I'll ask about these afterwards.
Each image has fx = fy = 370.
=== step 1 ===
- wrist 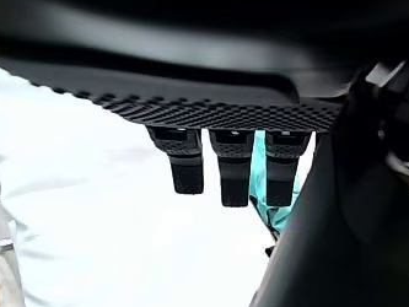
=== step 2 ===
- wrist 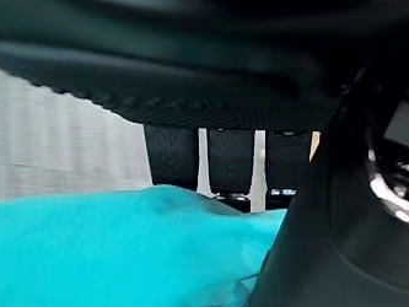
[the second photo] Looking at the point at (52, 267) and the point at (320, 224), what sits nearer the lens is the point at (320, 224).
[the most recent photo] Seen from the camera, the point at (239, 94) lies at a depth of 6.7 cm.
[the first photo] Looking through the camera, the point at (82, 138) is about 46.9 cm away.
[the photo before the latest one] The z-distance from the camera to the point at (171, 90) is 6.6 cm.
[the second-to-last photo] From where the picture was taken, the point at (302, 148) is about 15.7 cm away.
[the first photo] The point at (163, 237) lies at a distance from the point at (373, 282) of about 39.3 cm.
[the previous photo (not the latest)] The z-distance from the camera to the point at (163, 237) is 43.4 cm.
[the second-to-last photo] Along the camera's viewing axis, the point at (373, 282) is 5.6 cm out.
